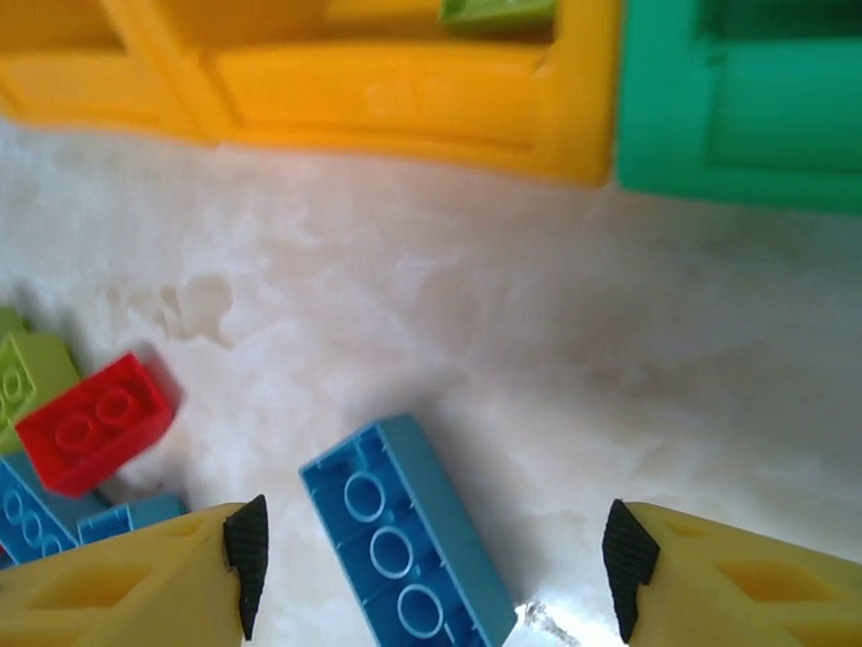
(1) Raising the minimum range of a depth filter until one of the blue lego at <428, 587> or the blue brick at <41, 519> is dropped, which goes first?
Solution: The blue lego.
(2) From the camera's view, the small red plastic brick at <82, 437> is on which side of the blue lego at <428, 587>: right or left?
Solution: Left.
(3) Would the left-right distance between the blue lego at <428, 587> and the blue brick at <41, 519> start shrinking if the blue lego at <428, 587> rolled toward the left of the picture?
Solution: Yes.
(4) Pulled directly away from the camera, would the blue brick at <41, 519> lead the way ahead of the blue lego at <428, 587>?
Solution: Yes.
